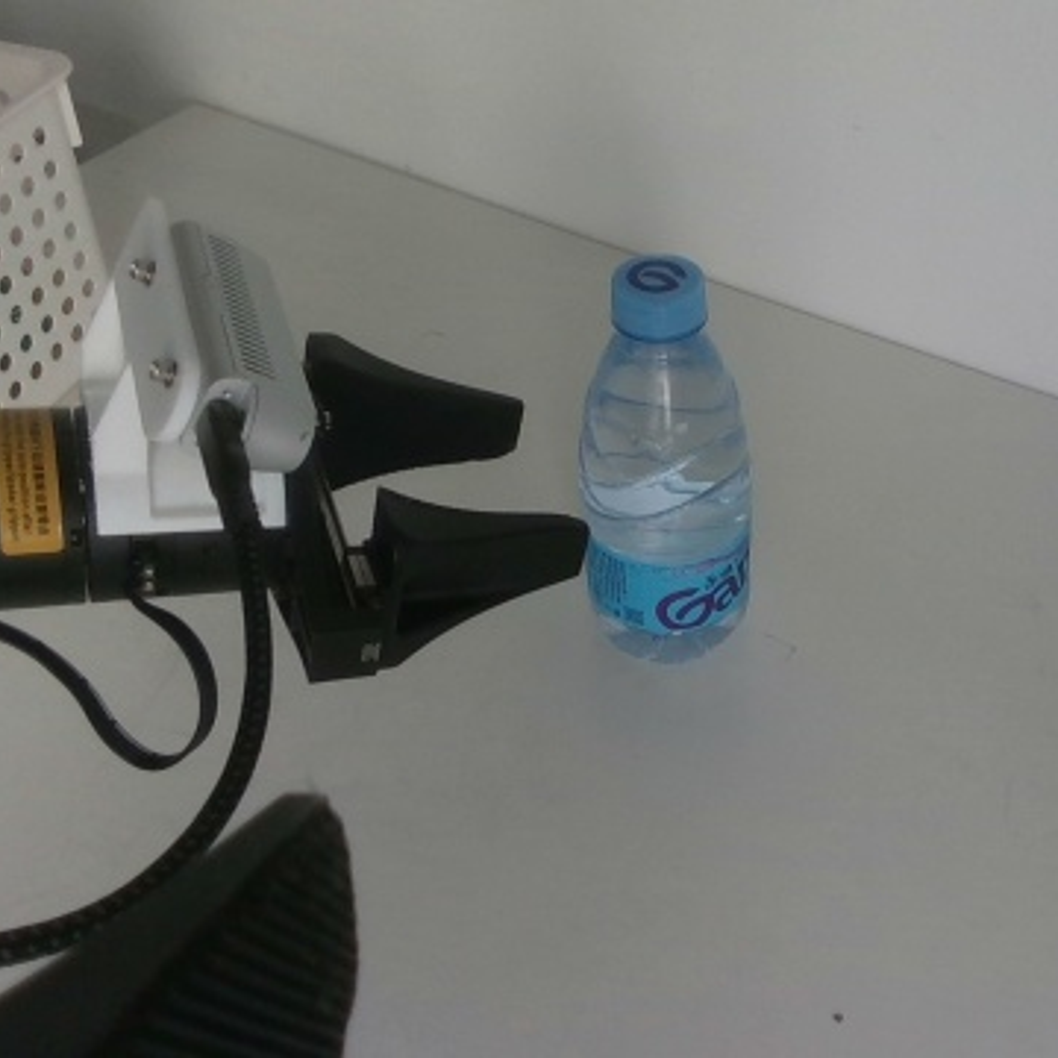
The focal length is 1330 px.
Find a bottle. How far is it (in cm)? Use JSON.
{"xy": [662, 430], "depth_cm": 46.7}
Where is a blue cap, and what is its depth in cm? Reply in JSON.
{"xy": [662, 310], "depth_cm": 44.7}
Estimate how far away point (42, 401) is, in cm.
64.7
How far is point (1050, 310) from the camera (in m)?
0.633
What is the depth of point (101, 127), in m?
0.912
